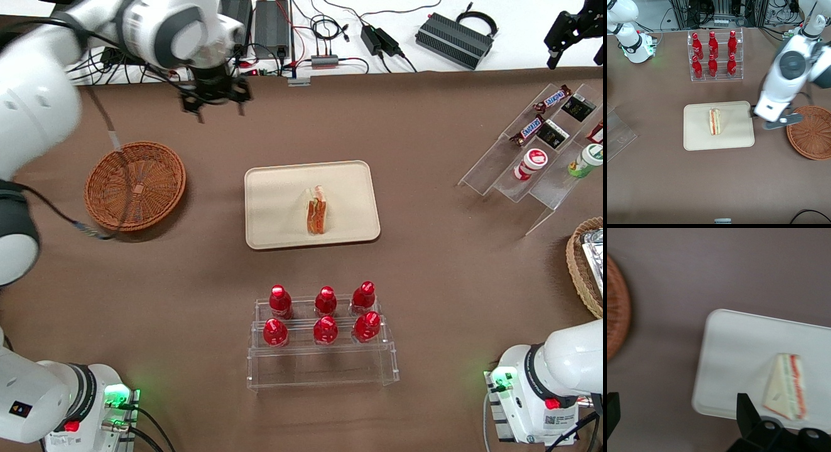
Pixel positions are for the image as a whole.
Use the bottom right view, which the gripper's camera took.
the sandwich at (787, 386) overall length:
16cm
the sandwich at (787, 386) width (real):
9cm
